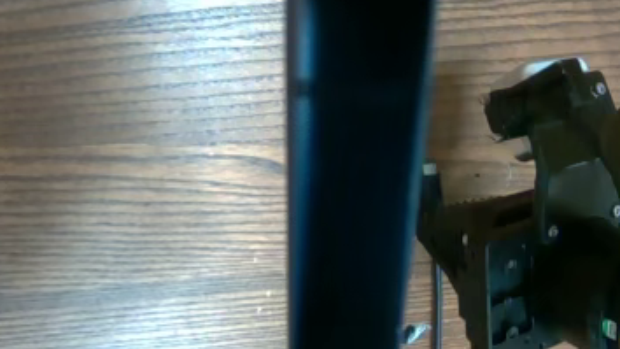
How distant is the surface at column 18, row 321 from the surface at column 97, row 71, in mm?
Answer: Around 128 millimetres, point to point.
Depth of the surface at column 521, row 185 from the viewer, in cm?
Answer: I'd estimate 37.1 centimetres.
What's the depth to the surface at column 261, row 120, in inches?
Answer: The depth is 11.7 inches.
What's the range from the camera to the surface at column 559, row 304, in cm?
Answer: About 23.6 centimetres.
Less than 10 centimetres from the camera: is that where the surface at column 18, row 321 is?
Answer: no
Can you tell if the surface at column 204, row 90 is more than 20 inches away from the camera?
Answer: no
